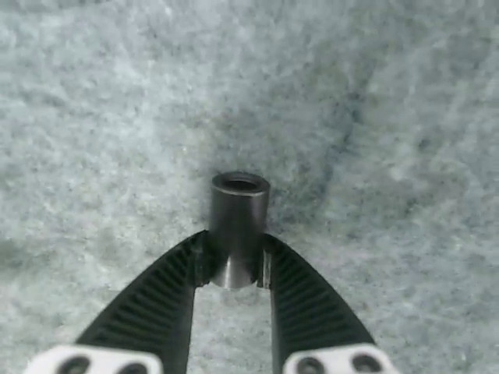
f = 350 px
the dark metal sleeve located at (239, 194) width estimate:
0.02 meters
camera-to-dark metal sleeve located at (239, 194) distance:
0.10 meters
the dark metal sleeve located at (239, 194) measured length:
0.04 meters
